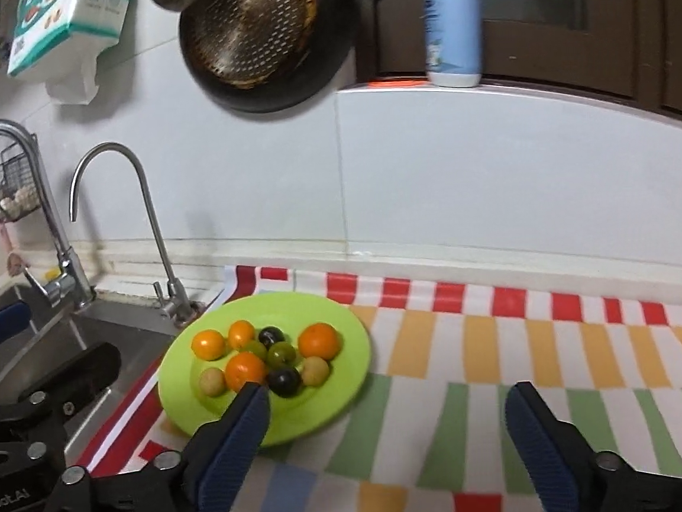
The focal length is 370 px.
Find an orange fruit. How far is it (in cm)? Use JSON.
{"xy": [317, 341], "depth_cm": 33.3}
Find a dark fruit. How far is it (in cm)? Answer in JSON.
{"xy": [285, 383], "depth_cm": 30.0}
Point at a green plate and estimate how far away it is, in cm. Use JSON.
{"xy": [291, 311], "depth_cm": 40.9}
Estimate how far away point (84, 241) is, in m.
0.535
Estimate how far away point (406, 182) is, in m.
0.401
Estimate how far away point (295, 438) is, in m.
0.278
